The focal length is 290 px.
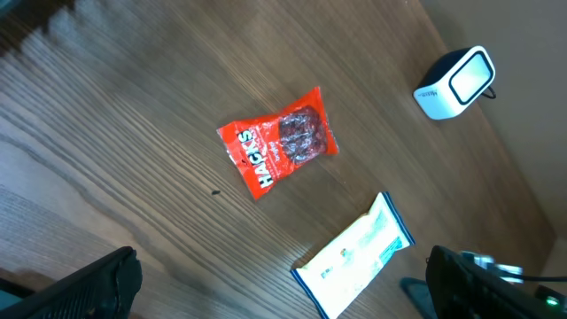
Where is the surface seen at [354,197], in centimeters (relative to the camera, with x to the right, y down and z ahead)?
(12.8, 6.7, 52.5)

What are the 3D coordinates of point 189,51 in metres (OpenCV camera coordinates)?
(-0.126, -0.143, 0.378)

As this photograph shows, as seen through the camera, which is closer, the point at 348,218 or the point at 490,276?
the point at 490,276

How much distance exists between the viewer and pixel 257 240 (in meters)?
0.446

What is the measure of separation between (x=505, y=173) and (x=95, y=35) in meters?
0.915

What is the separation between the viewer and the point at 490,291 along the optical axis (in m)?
0.067

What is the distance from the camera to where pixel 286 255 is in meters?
0.471

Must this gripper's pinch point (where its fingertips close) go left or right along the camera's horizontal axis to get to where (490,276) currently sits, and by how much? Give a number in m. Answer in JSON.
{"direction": "right", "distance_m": 0.053}

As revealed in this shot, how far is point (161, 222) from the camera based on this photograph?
15.03 inches

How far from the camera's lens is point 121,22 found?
341 mm

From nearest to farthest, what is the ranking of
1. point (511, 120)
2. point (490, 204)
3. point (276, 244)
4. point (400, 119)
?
1. point (276, 244)
2. point (400, 119)
3. point (511, 120)
4. point (490, 204)

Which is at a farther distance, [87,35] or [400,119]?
[400,119]

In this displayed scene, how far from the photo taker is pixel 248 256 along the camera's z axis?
0.442m

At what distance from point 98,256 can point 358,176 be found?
0.412 meters

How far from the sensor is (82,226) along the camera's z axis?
343 mm

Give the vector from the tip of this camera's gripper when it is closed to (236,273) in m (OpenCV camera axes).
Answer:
(-0.071, 0.138, 0.341)

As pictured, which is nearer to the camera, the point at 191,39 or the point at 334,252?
the point at 191,39

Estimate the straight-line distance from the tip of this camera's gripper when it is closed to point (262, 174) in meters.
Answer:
0.322

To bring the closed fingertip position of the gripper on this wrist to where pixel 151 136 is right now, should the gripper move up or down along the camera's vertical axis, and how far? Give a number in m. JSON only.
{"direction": "up", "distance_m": 0.065}

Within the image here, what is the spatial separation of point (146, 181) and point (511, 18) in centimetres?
65.3

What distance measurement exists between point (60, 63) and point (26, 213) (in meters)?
0.173

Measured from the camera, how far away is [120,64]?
0.345 meters

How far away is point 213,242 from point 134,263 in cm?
33.7

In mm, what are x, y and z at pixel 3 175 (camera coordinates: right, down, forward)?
(-303, 16, 307)

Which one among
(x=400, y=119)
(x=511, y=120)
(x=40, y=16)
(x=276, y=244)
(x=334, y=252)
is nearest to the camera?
(x=40, y=16)

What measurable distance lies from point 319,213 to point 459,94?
0.344 metres

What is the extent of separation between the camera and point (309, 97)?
17.21 inches
